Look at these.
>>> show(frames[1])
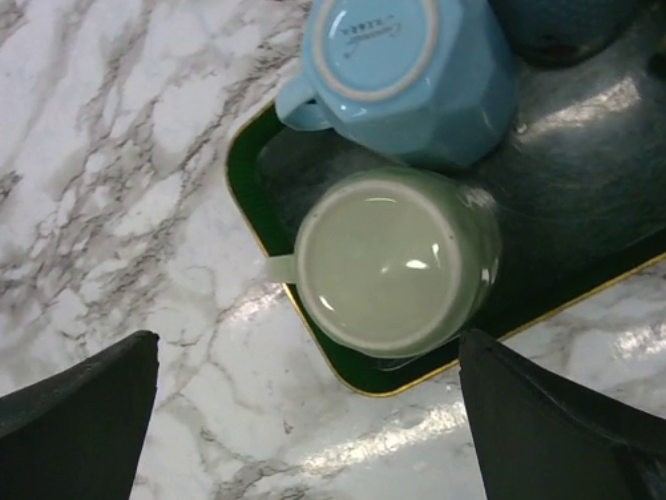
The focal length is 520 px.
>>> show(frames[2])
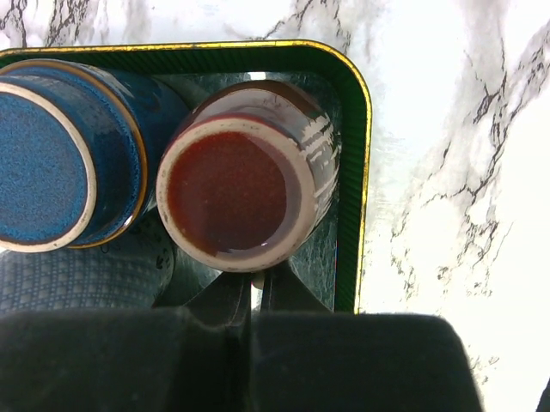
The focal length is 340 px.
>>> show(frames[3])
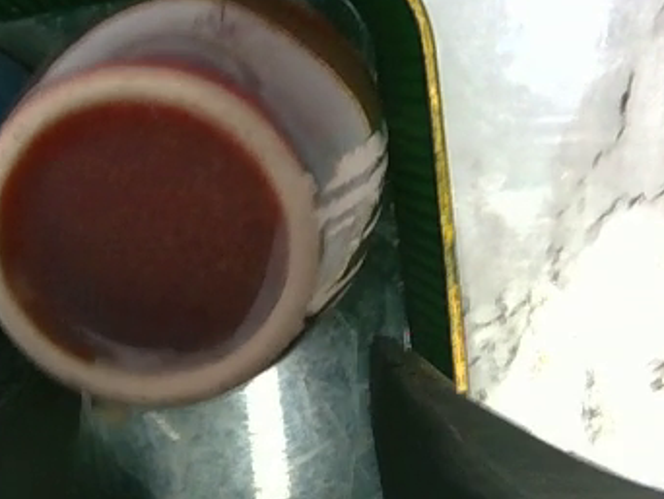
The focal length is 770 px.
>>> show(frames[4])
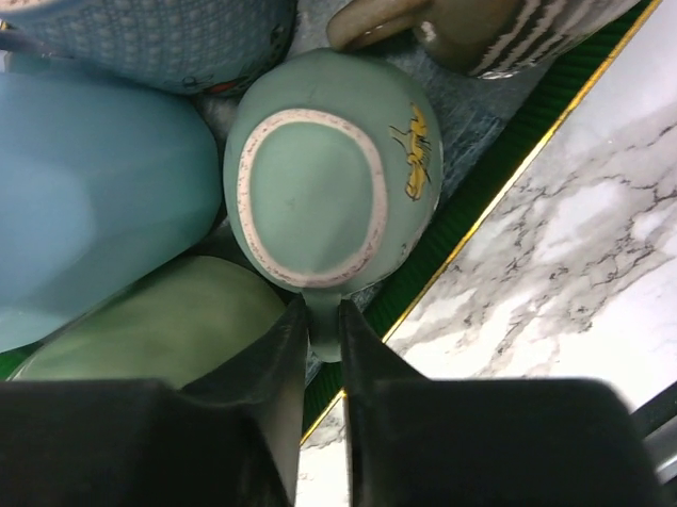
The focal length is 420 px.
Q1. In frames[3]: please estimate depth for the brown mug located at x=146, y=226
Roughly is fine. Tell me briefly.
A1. I'd estimate 9 centimeters.

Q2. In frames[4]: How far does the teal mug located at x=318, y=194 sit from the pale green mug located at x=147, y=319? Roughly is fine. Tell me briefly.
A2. Somewhere around 7 centimeters.

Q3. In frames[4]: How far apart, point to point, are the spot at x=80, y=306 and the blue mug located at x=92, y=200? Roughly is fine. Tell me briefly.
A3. Looks like 3 centimeters.

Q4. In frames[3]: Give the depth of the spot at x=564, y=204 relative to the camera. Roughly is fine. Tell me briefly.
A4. Roughly 18 centimeters.

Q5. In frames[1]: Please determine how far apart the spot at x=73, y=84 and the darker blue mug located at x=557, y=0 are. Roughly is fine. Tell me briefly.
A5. 34 centimeters or so.

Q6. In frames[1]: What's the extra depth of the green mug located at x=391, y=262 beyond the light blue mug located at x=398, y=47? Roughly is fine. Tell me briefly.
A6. 3 centimeters farther.

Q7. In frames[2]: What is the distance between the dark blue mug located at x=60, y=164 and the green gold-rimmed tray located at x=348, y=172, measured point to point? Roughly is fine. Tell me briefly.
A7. 12 centimeters

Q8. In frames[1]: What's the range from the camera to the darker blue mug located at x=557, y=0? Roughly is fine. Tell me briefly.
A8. It's roughly 21 centimeters from the lens.

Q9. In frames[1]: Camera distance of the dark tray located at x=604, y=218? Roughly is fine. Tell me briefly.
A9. Estimated at 26 centimeters.

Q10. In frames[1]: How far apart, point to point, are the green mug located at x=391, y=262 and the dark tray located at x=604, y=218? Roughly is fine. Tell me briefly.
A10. Estimated: 13 centimeters.

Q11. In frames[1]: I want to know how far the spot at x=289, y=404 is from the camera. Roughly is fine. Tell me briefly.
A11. It's 35 centimeters away.

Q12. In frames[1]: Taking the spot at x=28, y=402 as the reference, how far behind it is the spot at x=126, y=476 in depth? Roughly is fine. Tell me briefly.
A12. Depth difference is 3 centimeters.

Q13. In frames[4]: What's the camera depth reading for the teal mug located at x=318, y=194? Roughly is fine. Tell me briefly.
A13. Maybe 12 centimeters.

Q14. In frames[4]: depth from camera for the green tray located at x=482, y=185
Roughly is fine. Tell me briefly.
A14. The camera is 16 centimeters from the green tray located at x=482, y=185.

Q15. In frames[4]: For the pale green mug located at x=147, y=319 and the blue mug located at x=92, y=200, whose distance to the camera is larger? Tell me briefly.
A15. the pale green mug

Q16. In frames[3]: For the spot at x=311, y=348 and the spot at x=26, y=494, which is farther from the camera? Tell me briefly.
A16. My answer is the spot at x=311, y=348.

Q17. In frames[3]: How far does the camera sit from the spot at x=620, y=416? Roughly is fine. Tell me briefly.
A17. It's 19 centimeters away.

